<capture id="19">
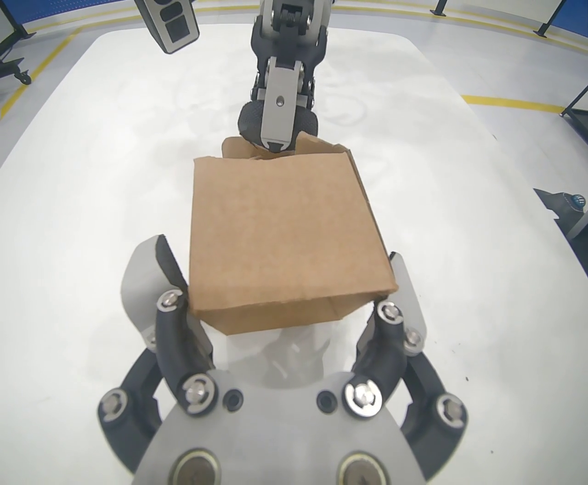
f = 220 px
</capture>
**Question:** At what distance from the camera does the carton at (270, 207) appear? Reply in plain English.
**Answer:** The range from the camera to the carton at (270, 207) is 96 mm.

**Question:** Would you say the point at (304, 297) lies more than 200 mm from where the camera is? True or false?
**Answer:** false

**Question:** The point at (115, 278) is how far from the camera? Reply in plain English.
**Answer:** The image puts the point at (115, 278) at a depth of 161 mm.

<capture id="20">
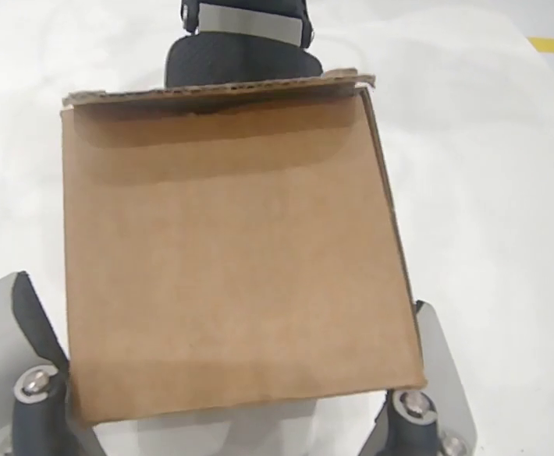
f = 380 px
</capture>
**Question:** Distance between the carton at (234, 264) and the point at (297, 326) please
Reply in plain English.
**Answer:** The estimated distance from the point at (297, 326) to the carton at (234, 264) is 21 mm.

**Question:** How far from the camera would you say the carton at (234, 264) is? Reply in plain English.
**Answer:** Looking through the camera, the carton at (234, 264) is about 90 mm away.

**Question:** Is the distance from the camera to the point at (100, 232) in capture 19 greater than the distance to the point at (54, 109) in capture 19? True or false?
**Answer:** false

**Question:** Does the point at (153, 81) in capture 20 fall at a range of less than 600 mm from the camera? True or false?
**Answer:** true

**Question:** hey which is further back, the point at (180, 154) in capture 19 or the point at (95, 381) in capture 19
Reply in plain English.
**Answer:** Between the point at (180, 154) in capture 19 and the point at (95, 381) in capture 19, the more distant from the lens is the point at (180, 154) in capture 19.

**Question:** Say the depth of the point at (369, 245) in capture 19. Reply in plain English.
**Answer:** Measured from the camera, the point at (369, 245) in capture 19 is 89 mm away.

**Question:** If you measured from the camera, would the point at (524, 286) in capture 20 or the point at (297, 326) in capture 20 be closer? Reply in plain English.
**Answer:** Depth-wise, of the point at (524, 286) in capture 20 and the point at (297, 326) in capture 20, the nearer is the point at (297, 326) in capture 20.

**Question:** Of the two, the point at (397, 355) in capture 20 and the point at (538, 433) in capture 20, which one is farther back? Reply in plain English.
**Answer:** In terms of distance to the camera, between the point at (397, 355) in capture 20 and the point at (538, 433) in capture 20 the larger belongs to the point at (538, 433) in capture 20.

